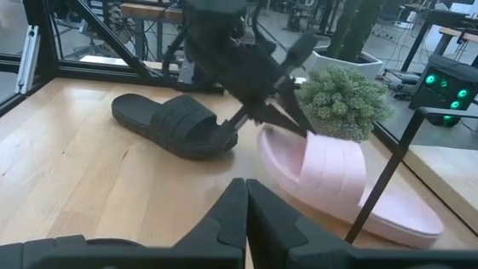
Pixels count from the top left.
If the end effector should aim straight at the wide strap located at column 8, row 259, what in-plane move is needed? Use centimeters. left 16.3 cm, then down 8.8 cm
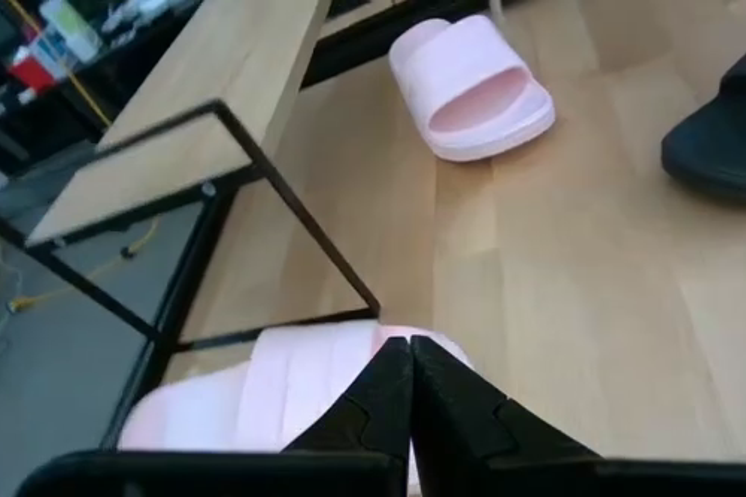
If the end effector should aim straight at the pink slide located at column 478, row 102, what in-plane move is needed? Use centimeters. right 7.9 cm, then up 5.3 cm
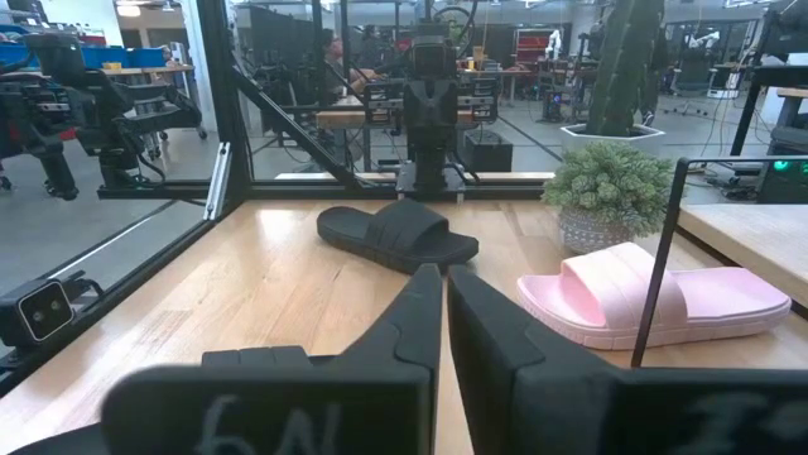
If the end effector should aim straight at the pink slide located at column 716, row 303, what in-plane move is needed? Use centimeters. right 28.7 cm, then down 14.9 cm
